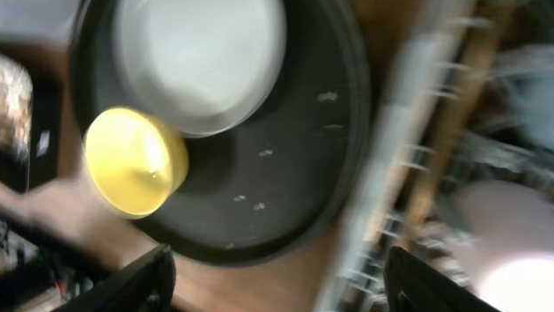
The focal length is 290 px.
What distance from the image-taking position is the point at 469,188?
230mm

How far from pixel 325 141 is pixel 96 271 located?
1.372 ft

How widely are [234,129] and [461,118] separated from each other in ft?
0.69

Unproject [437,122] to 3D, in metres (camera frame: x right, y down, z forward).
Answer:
(0.134, -0.028, 0.238)

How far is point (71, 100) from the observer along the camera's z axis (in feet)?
1.18

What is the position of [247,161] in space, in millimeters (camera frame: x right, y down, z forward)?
(-33, 6, 314)

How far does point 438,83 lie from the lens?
22.4 centimetres

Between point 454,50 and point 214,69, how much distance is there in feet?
0.72

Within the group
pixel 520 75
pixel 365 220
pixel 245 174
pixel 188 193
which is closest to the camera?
pixel 365 220

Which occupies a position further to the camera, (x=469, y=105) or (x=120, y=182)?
(x=120, y=182)

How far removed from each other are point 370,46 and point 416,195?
135 mm

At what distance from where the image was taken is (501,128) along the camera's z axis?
218mm

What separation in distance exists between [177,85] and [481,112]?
29.3cm

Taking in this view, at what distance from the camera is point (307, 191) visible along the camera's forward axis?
0.29 meters

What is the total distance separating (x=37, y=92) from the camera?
1.190 ft

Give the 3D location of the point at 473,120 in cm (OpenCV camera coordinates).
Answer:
(15.5, -2.8, 22.5)

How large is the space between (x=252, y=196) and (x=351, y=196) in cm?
11.1

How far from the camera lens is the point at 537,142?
211 millimetres

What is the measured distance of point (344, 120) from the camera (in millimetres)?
266

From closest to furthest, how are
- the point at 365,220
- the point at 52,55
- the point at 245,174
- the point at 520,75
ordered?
the point at 365,220 → the point at 520,75 → the point at 245,174 → the point at 52,55

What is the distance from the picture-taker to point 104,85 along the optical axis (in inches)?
14.22

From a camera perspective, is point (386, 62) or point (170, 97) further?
point (170, 97)

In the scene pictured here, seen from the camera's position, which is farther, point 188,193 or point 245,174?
point 188,193
